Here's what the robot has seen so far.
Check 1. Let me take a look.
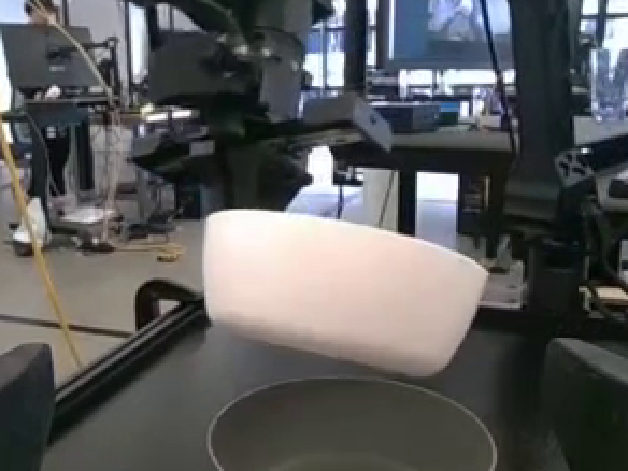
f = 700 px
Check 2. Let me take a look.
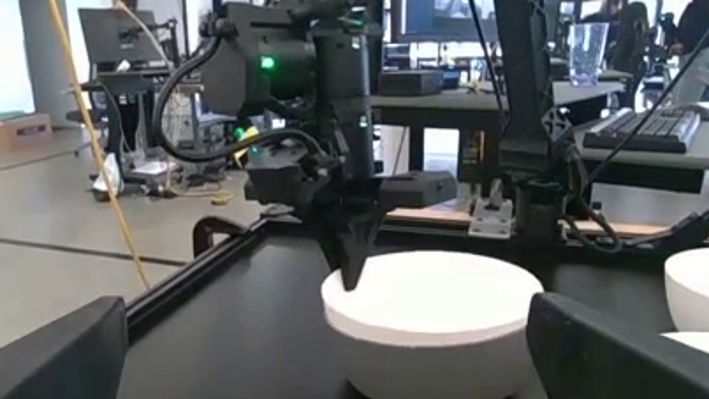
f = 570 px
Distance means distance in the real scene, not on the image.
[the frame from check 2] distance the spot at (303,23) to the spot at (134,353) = 31.6 cm
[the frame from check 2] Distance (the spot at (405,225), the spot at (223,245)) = 26.7 cm
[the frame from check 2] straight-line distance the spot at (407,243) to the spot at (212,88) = 43.0 cm
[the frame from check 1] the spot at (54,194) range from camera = 497.2 cm
